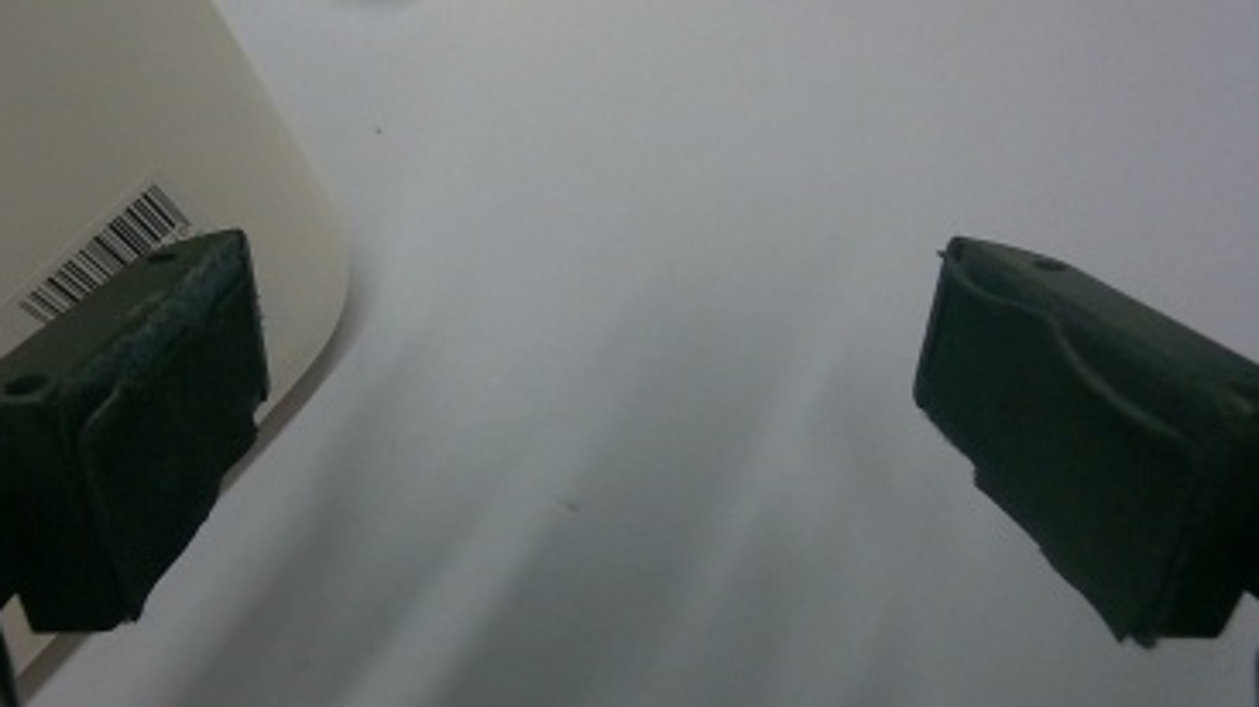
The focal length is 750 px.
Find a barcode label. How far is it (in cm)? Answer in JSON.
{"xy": [152, 221], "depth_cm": 11.3}
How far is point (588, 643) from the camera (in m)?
0.115
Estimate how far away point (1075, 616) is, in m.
0.102
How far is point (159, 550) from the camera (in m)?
0.073
